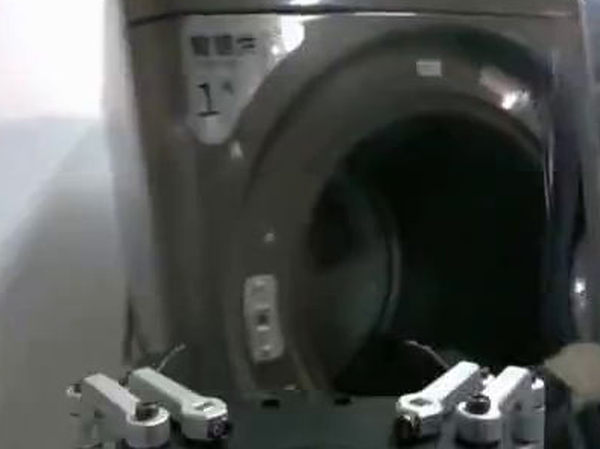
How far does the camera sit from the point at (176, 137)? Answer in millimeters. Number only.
482
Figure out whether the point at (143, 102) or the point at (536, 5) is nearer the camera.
point at (143, 102)
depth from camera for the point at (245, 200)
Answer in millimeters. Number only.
491
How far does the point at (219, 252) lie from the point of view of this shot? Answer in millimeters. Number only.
482
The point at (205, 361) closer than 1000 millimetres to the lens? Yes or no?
Yes
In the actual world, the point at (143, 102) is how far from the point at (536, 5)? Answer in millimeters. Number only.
502
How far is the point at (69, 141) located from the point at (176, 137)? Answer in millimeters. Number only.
706
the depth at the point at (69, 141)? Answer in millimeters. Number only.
1068
